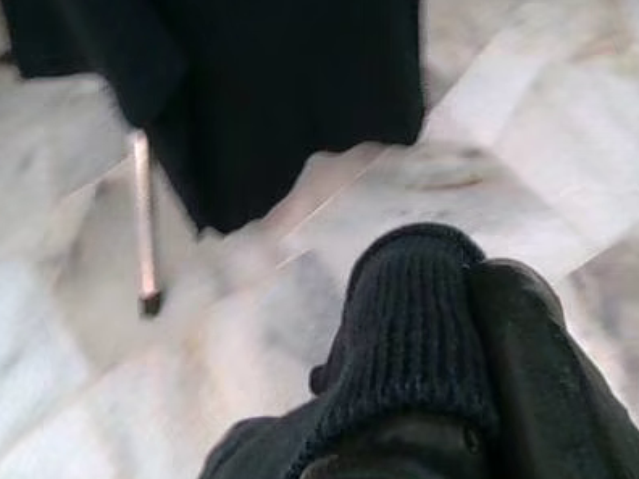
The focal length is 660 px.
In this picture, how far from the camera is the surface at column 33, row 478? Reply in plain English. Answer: The distance between the lens and the surface at column 33, row 478 is 32.6 inches.
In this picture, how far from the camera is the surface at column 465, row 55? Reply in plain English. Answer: The distance between the lens and the surface at column 465, row 55 is 44.2 inches.
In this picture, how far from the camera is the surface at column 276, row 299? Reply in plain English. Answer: The distance between the lens and the surface at column 276, row 299 is 35.9 inches.
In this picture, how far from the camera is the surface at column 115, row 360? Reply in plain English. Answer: The distance between the lens and the surface at column 115, row 360 is 35.3 inches.
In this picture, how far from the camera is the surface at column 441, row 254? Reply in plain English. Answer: The distance between the lens and the surface at column 441, row 254 is 3.4 inches.
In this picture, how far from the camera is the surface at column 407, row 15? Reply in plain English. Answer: The distance between the lens and the surface at column 407, row 15 is 28.8 inches.
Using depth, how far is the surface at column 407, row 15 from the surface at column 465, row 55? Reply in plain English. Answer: The segment joining the surface at column 407, row 15 and the surface at column 465, row 55 has a length of 16.8 inches.
